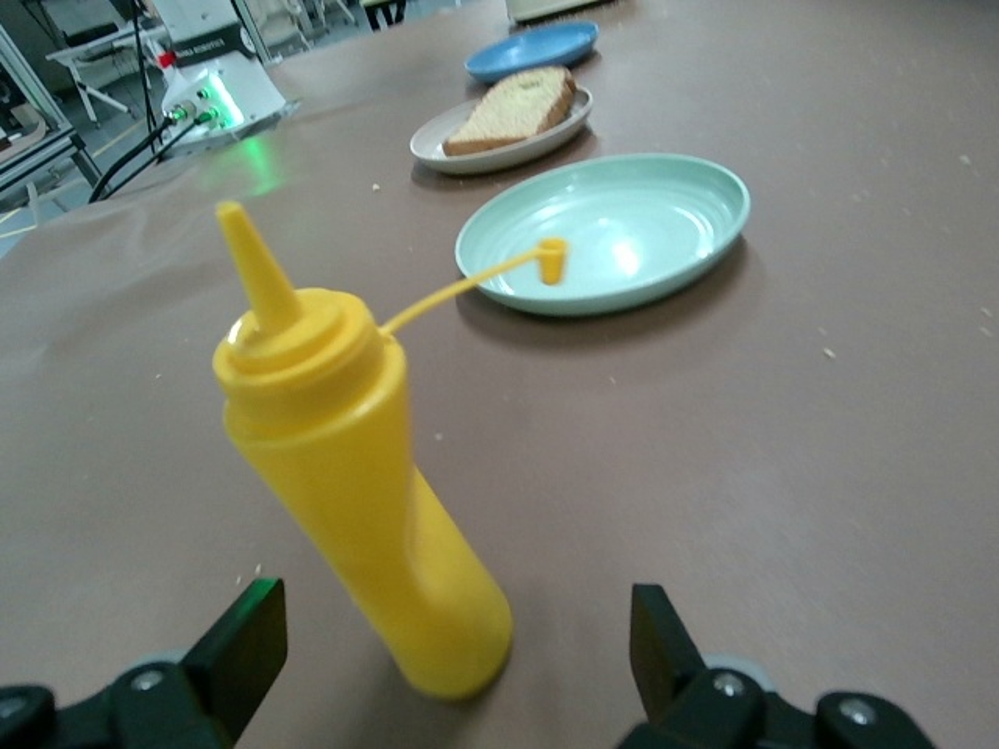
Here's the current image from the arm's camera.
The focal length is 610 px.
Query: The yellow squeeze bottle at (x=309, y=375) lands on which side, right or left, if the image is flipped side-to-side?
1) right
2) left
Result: 1) right
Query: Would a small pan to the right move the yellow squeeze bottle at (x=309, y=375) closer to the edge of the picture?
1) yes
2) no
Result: 1) yes
